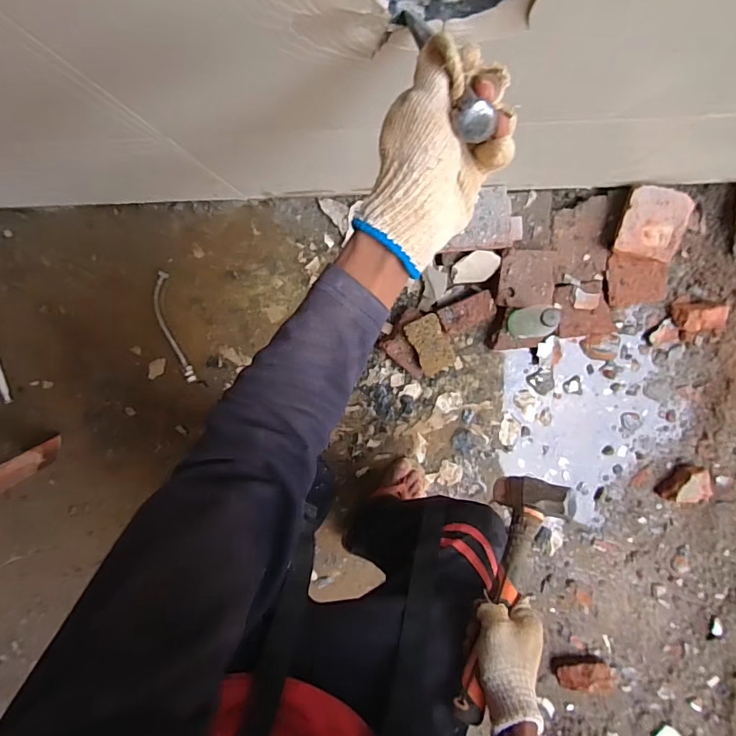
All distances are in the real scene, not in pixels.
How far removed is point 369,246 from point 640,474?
0.923 metres

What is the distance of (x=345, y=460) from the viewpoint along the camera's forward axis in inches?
39.34

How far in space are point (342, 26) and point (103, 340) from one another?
0.851 metres

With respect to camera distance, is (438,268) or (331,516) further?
(331,516)

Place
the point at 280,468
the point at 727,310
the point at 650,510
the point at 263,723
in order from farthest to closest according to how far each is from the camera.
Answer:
the point at 650,510, the point at 727,310, the point at 263,723, the point at 280,468

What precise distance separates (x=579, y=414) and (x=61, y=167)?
1.017 m

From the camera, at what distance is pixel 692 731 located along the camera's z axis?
0.995 metres

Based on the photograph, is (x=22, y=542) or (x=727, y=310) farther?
(x=22, y=542)

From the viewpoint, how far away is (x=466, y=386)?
3.216 feet

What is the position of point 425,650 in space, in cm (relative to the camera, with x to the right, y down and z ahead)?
(6.5, 32.3, 53.3)

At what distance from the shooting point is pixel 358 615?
21.78 inches

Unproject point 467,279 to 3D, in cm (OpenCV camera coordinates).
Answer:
(19.2, -17.1, 89.5)

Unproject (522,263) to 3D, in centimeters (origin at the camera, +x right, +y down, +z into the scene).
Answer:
(28.4, -19.1, 85.4)

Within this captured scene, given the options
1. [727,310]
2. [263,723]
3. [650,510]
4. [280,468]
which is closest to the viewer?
[280,468]

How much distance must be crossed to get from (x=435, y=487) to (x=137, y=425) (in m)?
0.665

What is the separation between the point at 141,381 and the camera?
1002mm

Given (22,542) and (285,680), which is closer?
(285,680)

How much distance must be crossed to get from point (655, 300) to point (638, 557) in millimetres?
539

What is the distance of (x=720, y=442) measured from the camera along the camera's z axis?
36.81 inches

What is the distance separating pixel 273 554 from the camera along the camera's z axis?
32.1 centimetres

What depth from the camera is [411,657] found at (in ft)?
1.722

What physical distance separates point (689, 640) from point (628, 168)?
96.3 centimetres

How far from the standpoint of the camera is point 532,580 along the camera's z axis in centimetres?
100.6
